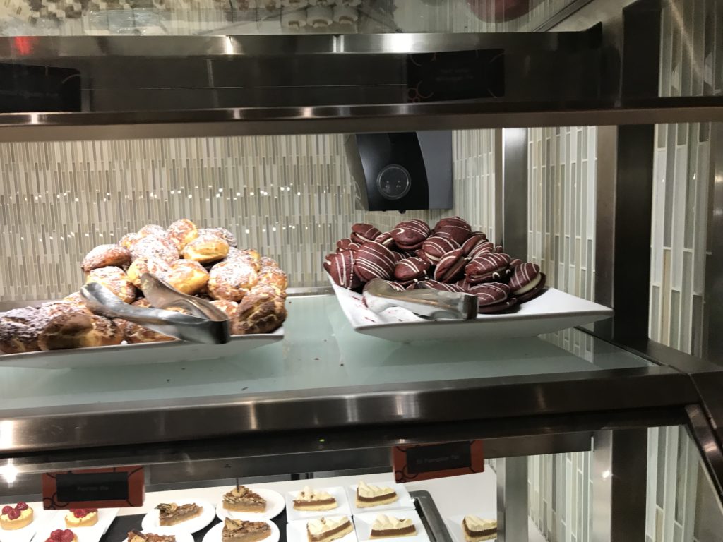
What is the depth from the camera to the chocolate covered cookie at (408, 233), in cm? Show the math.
Edge pixels: (390, 232), (431, 232)
Actual size across the line of sight ≈ 7.5 cm
Size in pixels = 431 − 390 = 41 px
Focal length ≈ 550 px
Depth = focal length × actual size / size in pixels = 550 × 7.5 / 41 = 100.6 cm
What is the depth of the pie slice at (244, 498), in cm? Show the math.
Edge pixels: (222, 499), (266, 502)
Actual size across the line of sight ≈ 10.8 cm
Size in pixels = √((266 − 222)² + (502 − 499)²) = 44 px
Depth = focal length × actual size / size in pixels = 550 × 10.8 / 44 = 135.0 cm
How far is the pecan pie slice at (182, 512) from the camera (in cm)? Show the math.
Edge pixels: (158, 514), (202, 511)
Actual size across the line of sight ≈ 10.0 cm
Size in pixels = √((202 − 158)² + (514 − 511)²) = 44 px
Depth = focal length × actual size / size in pixels = 550 × 10.0 / 44 = 125.0 cm
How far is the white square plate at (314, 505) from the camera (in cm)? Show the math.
Edge pixels: (286, 506), (348, 499)
Actual size across the line of sight ≈ 15.2 cm
Size in pixels = √((348 − 286)² + (506 − 499)²) = 62 px
Depth = focal length × actual size / size in pixels = 550 × 15.2 / 62 = 134.8 cm
